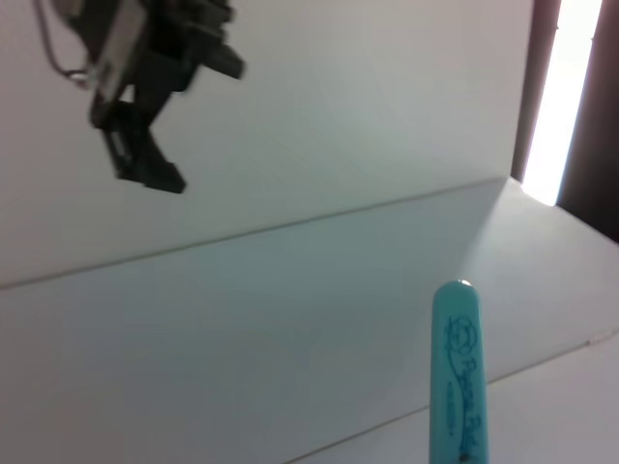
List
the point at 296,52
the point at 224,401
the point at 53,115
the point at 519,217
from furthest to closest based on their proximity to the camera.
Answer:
the point at 519,217 → the point at 296,52 → the point at 53,115 → the point at 224,401

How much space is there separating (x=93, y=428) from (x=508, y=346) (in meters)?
0.48

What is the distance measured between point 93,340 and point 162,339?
8.3 centimetres

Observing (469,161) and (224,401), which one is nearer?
(224,401)

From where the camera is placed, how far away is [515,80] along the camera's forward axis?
3.434ft

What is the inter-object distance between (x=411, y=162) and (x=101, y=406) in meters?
0.64

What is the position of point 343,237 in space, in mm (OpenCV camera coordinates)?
(45, 6, 939)

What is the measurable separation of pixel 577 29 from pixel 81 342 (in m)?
1.45

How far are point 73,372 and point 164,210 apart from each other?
0.908 ft

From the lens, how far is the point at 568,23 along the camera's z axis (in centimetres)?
156.8

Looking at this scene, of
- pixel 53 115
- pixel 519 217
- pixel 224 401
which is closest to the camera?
pixel 224 401

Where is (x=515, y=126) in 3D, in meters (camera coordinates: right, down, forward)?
(0.370, -0.200, 1.096)

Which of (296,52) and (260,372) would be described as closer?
(260,372)

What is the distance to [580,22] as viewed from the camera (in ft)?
5.04

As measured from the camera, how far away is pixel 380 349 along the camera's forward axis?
28.63 inches

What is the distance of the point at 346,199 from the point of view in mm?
999

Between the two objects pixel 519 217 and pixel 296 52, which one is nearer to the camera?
pixel 296 52

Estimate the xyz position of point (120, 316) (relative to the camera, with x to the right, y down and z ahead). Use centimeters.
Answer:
(-25.4, 10.8, 76.7)

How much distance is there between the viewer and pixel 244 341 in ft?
2.41

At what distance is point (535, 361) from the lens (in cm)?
69.5

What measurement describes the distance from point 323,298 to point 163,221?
26.9 cm

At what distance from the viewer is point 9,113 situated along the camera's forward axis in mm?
721

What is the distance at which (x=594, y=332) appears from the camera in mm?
746
